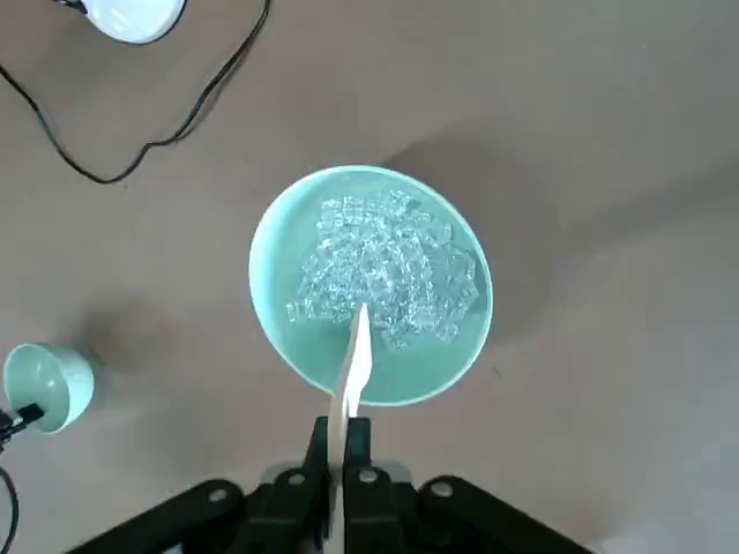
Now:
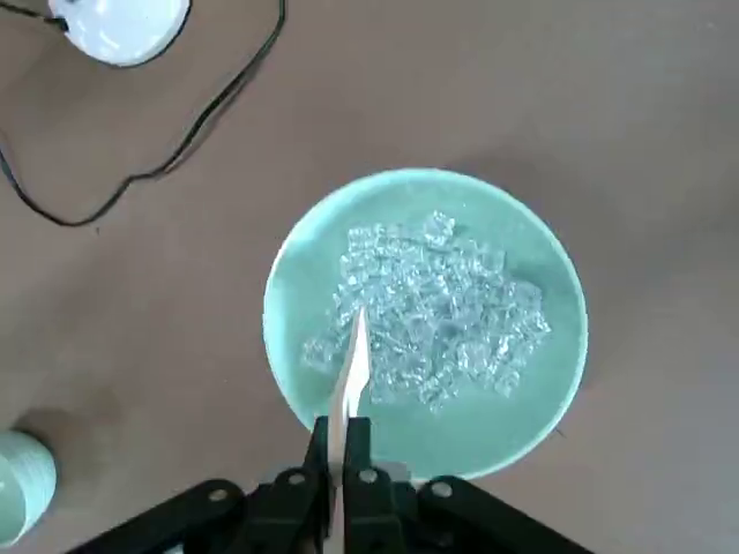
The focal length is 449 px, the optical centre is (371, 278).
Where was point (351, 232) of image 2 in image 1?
[324, 203]
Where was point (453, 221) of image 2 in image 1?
[408, 197]
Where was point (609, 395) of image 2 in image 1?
[540, 345]
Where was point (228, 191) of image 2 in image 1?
[229, 158]
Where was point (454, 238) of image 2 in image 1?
[409, 211]
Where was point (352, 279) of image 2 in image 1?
[326, 242]
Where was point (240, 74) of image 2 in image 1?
[235, 55]
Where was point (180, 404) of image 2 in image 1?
[199, 333]
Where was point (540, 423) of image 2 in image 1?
[459, 367]
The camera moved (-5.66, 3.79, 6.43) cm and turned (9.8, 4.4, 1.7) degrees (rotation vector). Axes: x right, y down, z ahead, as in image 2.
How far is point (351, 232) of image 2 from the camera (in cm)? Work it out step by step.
In image 1: (324, 203)
Lens distortion: small
With the camera's turn undone = (324, 203) rotated by (-9.8, -4.4, -1.7) degrees = (289, 282)
Parallax in x = 289 - 351 = -62 px
Pixels from centre = 289 - 371 = -82 px
Depth = (focal length × move right - pixels from centre × move ahead) / parallax = (449 × (-5.66) - (-82) × 6.43) / (-62) = (-2541.34 - (-527.26)) / (-62) = -2014.08 / (-62) = 32.5 cm
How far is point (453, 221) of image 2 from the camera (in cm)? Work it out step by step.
In image 1: (408, 197)
Lens distortion: small
With the camera's turn undone = (408, 197) rotated by (-9.8, -4.4, -1.7) degrees = (372, 274)
Parallax in x = 372 - 453 = -81 px
Pixels from centre = 372 - 371 = 1 px
Depth = (focal length × move right - pixels from centre × move ahead) / parallax = (449 × (-5.66) - 1 × 6.43) / (-81) = (-2541.34 - 6.43) / (-81) = -2547.77 / (-81) = 31.5 cm
